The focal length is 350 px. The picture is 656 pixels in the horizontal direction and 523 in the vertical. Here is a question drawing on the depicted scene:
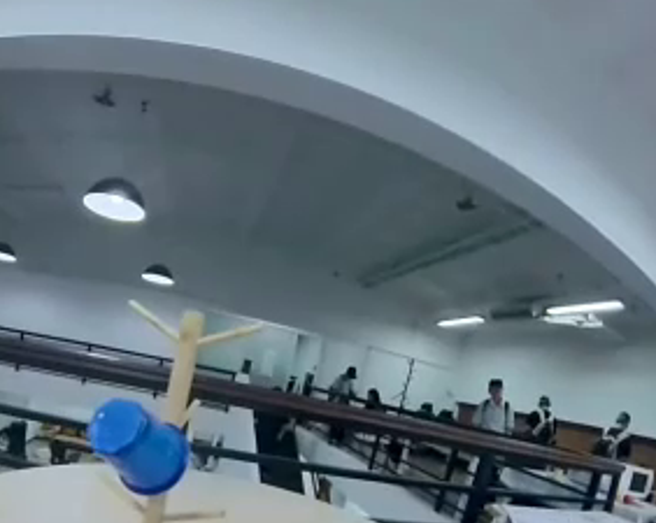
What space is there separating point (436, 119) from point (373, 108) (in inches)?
10.04

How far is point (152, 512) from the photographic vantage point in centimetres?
25.1

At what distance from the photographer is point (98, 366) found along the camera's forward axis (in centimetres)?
86.1

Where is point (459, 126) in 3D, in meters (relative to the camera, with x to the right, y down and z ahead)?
(0.549, -0.575, 1.559)

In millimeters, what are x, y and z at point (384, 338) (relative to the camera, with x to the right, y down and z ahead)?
(1039, 1313, 6319)

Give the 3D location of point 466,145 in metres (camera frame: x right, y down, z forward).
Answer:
(0.581, -0.503, 1.574)

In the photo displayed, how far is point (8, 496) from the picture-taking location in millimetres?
314

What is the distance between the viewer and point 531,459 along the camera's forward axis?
1396 millimetres

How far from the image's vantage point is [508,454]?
1.331 meters

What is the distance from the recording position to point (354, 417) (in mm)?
1103

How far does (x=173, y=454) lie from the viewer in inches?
9.32

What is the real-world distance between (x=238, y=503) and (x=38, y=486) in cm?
40.7

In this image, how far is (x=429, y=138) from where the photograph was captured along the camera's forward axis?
1.588 m

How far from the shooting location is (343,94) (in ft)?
4.684
